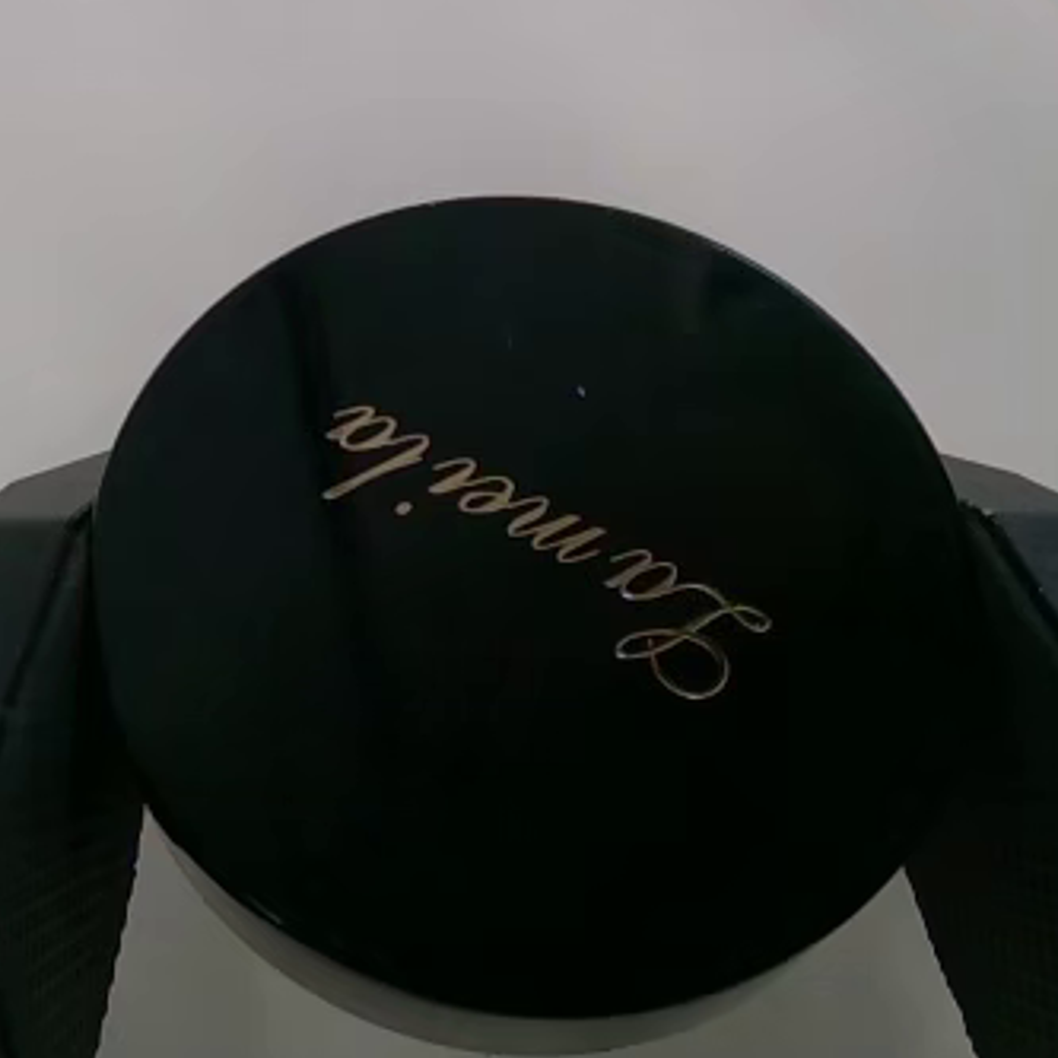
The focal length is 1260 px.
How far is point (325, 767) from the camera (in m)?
0.065
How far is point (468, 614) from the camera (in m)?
0.069
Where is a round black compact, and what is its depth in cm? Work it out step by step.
Location: (541, 637)
Edge pixels: (136, 759), (938, 463)
Apparent size = √((938 − 136)² + (759 − 463)²) = 855 px
Physical size ≈ 4.9 cm
Distance from the camera = focal length × physical size ÷ apparent size = 1260 × 4.9 ÷ 855 = 7.2 cm
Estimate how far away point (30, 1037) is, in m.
0.063
